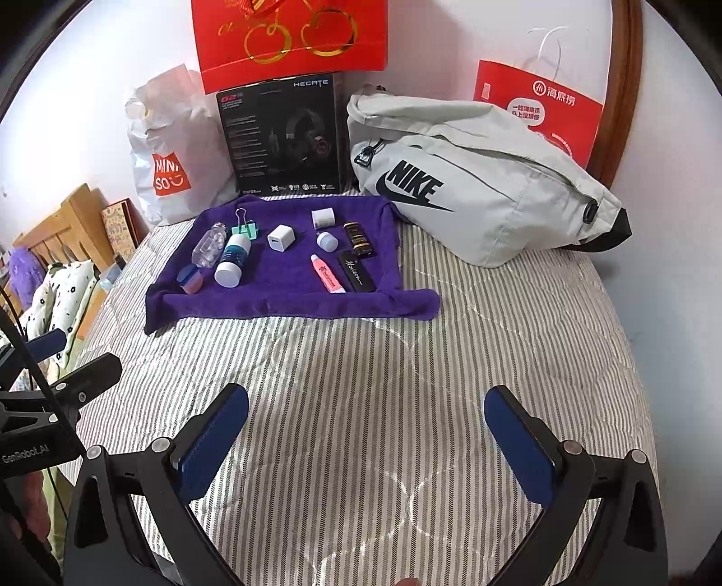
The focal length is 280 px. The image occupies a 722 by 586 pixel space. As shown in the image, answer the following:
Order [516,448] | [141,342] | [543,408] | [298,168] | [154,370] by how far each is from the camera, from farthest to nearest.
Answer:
1. [298,168]
2. [141,342]
3. [154,370]
4. [543,408]
5. [516,448]

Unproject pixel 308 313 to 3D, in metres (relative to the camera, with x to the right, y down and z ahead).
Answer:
(-0.065, 0.008, 0.309)

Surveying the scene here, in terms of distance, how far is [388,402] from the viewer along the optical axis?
0.258 meters

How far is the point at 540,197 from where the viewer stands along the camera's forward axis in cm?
25.1

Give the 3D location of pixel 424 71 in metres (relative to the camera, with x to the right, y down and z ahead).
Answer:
(0.106, -0.424, 0.359)

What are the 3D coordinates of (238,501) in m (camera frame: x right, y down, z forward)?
(-0.118, 0.182, 0.190)

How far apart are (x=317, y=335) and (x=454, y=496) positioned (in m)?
0.222

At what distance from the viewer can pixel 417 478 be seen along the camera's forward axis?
0.210m

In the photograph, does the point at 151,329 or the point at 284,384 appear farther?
the point at 151,329

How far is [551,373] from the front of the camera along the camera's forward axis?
0.266 metres

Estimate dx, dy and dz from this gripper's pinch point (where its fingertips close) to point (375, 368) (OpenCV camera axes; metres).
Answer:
(0.008, 0.027, 0.153)

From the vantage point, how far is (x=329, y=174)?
461mm

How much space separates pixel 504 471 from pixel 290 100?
569mm

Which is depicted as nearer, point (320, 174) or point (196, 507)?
point (196, 507)

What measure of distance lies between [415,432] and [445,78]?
0.559 metres

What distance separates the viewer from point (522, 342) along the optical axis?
29.3cm

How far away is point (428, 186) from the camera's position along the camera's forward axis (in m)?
0.343

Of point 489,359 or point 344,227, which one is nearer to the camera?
point 489,359

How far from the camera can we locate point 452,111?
0.301 meters

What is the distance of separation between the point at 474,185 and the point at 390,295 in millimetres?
173

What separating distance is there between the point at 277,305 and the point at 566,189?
1.187ft

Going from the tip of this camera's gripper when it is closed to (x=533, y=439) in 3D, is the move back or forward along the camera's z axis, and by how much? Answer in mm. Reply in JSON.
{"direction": "back", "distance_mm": 61}

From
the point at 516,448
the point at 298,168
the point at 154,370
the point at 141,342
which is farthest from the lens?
the point at 298,168

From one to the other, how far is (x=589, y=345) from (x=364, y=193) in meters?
0.442

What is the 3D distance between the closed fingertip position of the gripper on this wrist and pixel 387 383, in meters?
0.148

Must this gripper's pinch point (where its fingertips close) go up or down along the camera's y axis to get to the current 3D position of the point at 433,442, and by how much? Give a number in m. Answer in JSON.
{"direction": "down", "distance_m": 0.089}

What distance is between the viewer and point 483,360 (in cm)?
28.1
